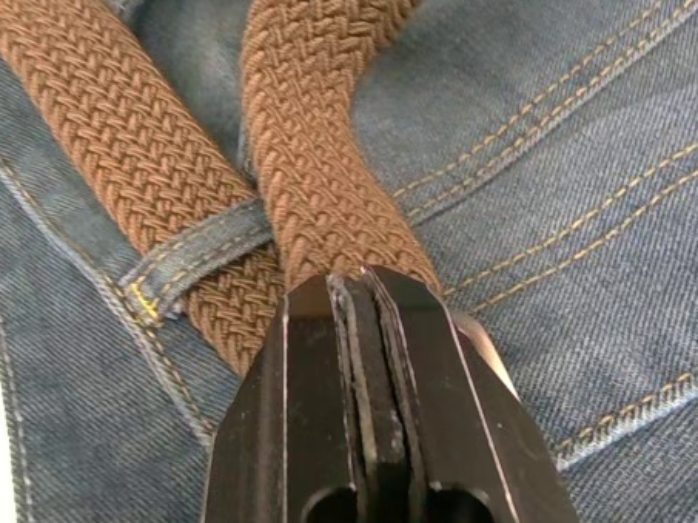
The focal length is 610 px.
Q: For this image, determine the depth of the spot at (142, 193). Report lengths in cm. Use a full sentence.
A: Measured from the camera, the spot at (142, 193) is 14.2 centimetres away.
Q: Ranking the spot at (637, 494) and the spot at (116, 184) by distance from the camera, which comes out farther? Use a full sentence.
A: Given the spot at (637, 494) and the spot at (116, 184), the farther one from the lens is the spot at (116, 184).
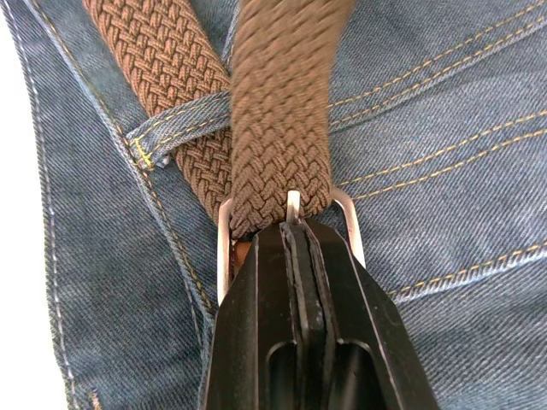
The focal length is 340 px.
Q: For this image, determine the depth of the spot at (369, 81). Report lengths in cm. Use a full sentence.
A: Measured from the camera, the spot at (369, 81) is 12.2 centimetres away.
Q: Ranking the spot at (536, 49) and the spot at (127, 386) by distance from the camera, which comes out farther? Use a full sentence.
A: Given the spot at (536, 49) and the spot at (127, 386), the farther one from the lens is the spot at (536, 49).
